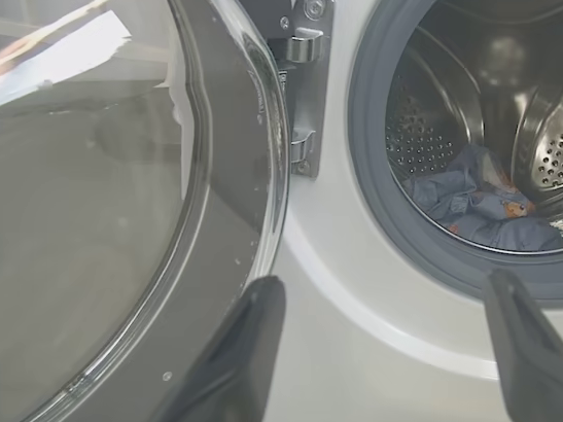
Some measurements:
Looking through the camera, pixel (290, 23) is about 30.3 cm away.
Along the optical axis, pixel (526, 132) is offset behind pixel (443, 381) by 18.3 cm.
The depth of pixel (476, 255) is 43.7 cm.
The distance from the camera to pixel (513, 255) is 44.8 cm.
The direct distance between pixel (513, 255) and pixel (476, 255) works out to 4.4 cm.
Between pixel (389, 40) and pixel (425, 347), the one closer to the camera is pixel (389, 40).
